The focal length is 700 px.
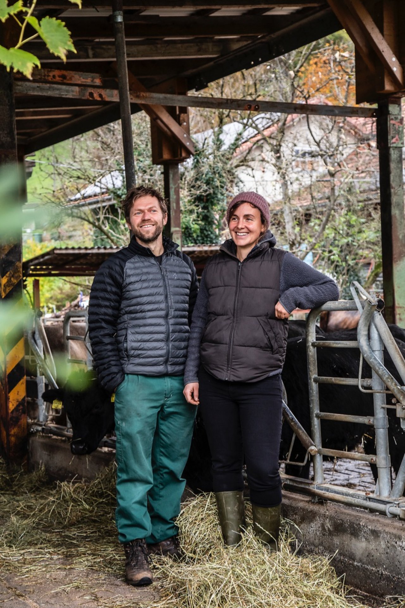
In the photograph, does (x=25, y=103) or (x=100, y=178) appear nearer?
(x=25, y=103)

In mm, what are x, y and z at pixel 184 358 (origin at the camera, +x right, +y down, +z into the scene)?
(-104, 322, 4156)

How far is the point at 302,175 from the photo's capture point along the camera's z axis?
17.4m

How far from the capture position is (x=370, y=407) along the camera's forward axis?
486 centimetres

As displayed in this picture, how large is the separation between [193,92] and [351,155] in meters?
4.85

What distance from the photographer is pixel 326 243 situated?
57.1 ft

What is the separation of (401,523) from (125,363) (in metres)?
1.73

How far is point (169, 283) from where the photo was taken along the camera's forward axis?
4.16m

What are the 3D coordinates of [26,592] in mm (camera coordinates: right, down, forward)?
(-983, 1615, 3936)

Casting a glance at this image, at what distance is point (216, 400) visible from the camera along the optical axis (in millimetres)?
3844

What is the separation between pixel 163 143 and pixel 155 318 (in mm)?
5434

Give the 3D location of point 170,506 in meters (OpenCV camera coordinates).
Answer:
(-0.20, 1.22, 4.25)

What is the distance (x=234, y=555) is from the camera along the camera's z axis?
3738mm

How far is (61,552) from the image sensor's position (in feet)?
15.1

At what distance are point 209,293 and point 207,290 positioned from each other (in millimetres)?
85

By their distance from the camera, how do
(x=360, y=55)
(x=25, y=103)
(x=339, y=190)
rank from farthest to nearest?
(x=339, y=190)
(x=25, y=103)
(x=360, y=55)

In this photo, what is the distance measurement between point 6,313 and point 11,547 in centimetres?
384

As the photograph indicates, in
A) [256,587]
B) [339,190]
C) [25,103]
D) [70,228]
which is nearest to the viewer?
[256,587]

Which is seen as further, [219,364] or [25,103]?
[25,103]

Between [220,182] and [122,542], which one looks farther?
[220,182]

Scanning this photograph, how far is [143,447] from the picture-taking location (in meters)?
4.06

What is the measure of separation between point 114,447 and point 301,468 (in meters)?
1.75

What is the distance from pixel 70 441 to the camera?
598 cm
